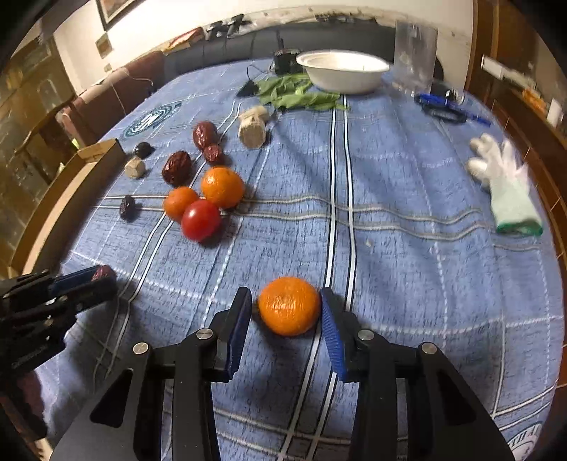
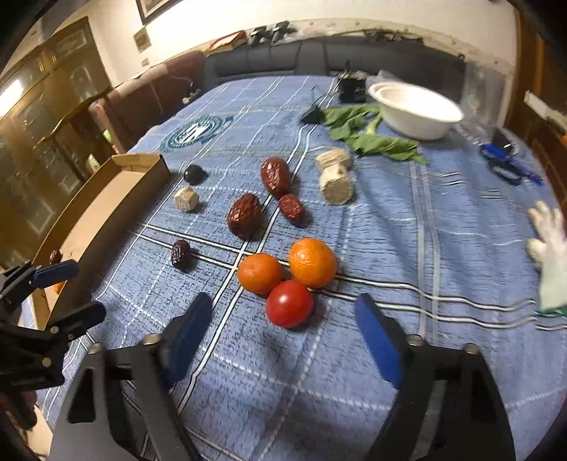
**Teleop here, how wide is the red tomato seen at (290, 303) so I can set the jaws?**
0.03 meters.

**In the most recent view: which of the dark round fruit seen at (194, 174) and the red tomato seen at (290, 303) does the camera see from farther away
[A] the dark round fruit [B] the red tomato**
A

